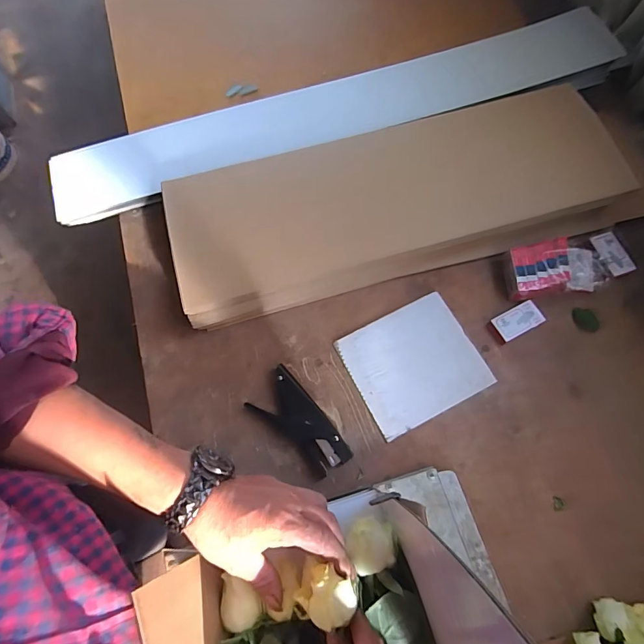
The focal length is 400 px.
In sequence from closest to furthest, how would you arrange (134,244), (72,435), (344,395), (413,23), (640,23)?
(72,435) < (344,395) < (134,244) < (640,23) < (413,23)

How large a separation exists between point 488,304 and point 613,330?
0.580ft

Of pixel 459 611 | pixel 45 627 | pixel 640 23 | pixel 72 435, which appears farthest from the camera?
pixel 640 23

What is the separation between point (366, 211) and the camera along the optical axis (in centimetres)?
57.7

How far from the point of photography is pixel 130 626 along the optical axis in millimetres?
252

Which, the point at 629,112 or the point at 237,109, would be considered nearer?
the point at 237,109

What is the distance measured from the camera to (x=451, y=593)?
35.0 cm

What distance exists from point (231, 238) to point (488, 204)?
1.178 feet

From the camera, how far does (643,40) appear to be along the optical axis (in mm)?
710

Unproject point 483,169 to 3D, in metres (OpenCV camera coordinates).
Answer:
(0.232, -0.218, 0.573)

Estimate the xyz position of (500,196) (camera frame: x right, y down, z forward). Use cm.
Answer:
(24.9, -17.5, 55.8)

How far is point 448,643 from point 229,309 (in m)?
0.425

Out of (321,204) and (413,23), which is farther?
(413,23)

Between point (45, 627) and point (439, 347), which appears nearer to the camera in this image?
point (45, 627)

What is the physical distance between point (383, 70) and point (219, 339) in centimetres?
55.2

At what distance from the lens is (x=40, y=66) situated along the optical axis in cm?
163.7

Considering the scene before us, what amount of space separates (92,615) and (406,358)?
0.436 metres

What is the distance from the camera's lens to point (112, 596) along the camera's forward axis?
0.253 meters

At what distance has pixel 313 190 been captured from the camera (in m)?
0.593

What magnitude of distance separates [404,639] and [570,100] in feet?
2.460

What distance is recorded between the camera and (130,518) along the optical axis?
44.9cm

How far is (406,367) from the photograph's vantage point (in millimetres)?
564

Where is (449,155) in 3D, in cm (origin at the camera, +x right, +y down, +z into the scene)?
(18.7, -24.4, 58.7)
